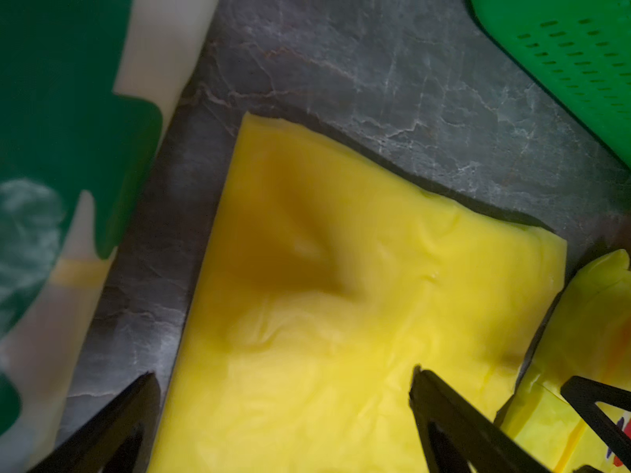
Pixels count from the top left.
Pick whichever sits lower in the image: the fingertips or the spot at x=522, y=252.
the fingertips
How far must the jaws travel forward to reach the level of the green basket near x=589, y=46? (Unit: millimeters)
70
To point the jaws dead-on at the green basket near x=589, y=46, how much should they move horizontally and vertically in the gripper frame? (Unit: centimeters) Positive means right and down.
[12.7, -10.4]
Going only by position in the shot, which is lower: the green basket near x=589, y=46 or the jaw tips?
the jaw tips
